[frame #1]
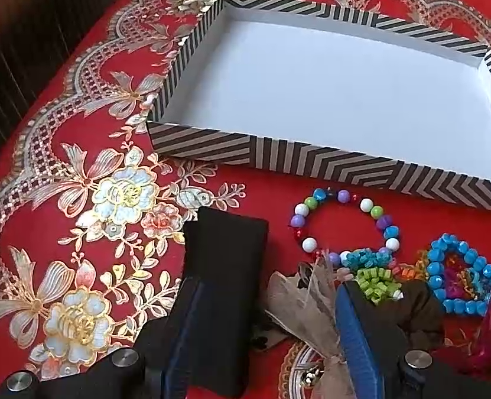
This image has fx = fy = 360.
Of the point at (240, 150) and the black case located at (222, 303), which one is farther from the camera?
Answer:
The point at (240, 150)
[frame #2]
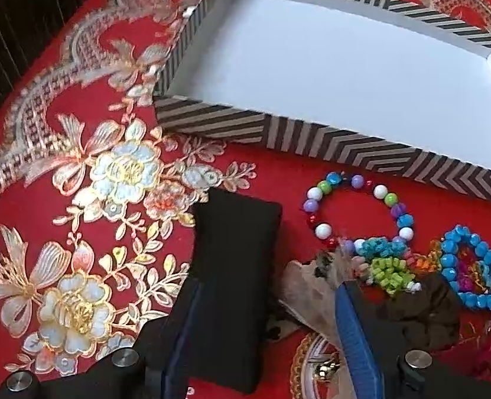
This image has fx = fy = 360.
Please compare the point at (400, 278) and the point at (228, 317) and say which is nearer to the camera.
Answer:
The point at (228, 317)
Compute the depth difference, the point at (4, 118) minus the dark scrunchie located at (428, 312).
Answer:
99 mm
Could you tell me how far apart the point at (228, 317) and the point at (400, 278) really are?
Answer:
105 mm
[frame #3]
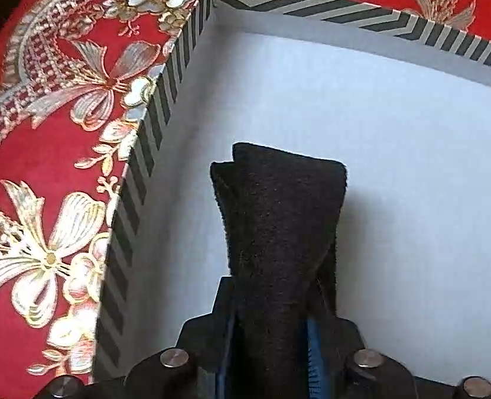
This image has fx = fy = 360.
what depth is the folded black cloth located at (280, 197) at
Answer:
116 mm
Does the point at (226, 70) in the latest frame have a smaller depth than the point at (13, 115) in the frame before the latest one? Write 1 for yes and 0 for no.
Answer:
1
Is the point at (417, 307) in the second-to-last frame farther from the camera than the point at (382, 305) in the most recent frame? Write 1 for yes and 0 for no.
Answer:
1
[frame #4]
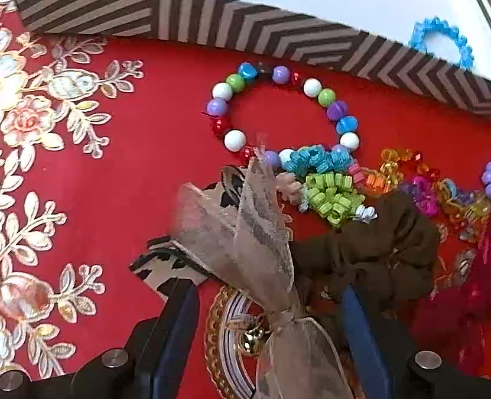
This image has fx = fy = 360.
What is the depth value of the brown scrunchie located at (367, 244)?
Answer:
130 mm
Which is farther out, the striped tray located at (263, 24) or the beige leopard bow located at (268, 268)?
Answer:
The striped tray
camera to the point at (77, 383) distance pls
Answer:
66 mm
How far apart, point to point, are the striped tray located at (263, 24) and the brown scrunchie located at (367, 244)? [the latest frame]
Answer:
112 mm
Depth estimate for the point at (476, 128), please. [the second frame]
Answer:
285 mm
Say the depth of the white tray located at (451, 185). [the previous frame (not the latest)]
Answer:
169 mm
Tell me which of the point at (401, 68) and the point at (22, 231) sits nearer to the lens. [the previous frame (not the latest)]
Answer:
The point at (22, 231)
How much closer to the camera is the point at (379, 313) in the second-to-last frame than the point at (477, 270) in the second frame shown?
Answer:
64 mm
